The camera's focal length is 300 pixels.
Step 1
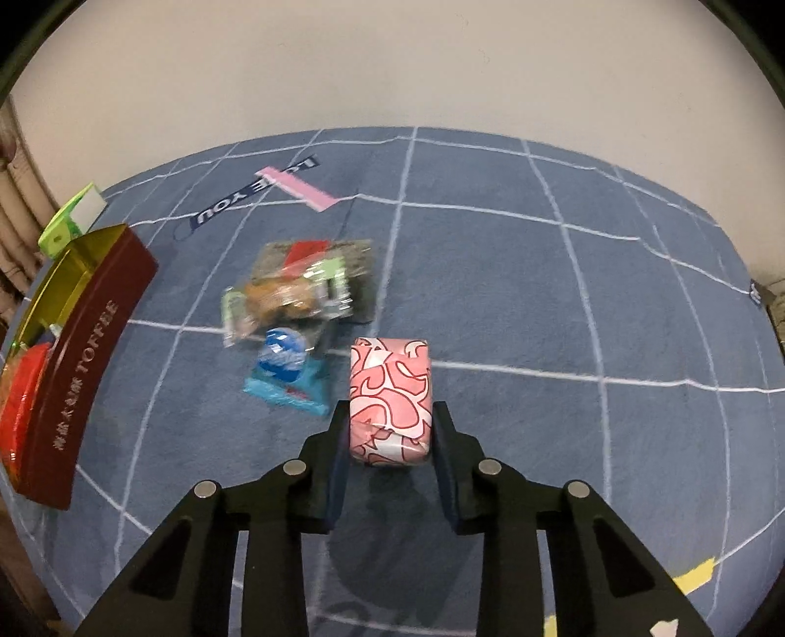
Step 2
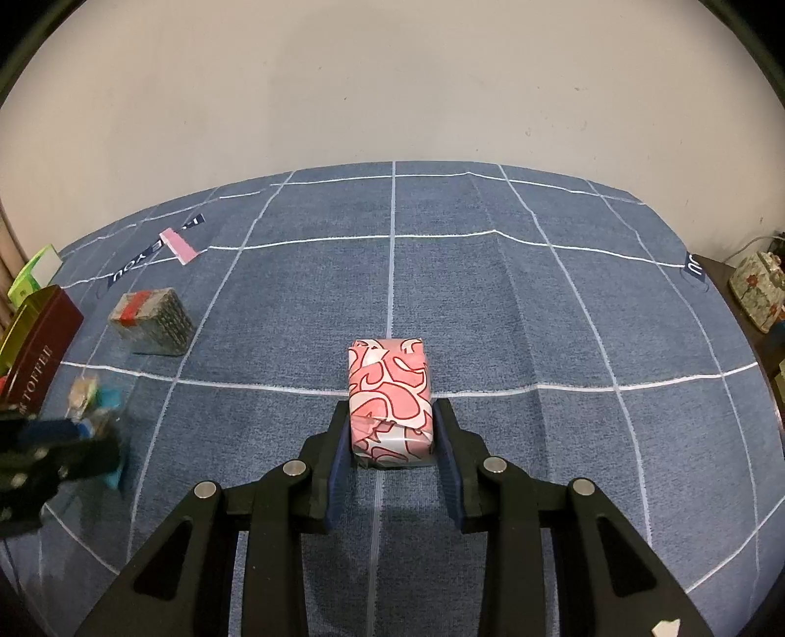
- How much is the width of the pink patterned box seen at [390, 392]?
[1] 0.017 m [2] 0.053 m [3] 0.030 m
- 3
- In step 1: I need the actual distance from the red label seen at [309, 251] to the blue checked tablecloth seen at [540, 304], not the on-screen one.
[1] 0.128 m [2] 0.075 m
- 1
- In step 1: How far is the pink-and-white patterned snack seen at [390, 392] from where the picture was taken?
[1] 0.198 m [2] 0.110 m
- 2
